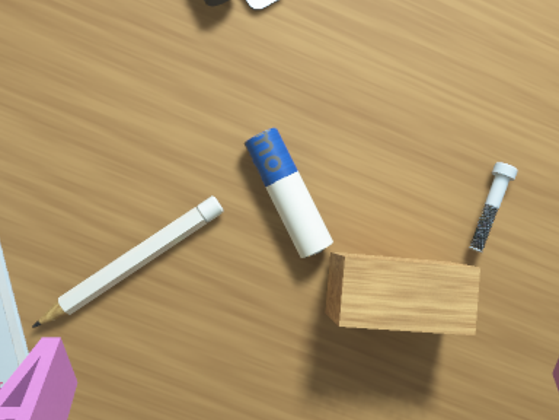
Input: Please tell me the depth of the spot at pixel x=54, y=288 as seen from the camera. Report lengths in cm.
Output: That's 32.0 cm.
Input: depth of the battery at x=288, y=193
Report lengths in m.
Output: Looks like 0.311 m.
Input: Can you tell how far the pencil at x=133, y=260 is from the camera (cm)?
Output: It's about 31.4 cm away.
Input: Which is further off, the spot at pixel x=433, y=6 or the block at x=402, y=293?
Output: Probably the spot at pixel x=433, y=6.
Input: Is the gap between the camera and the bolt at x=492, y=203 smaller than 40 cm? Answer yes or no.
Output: Yes.
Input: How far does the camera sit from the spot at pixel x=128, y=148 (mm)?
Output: It's roughly 324 mm from the lens.
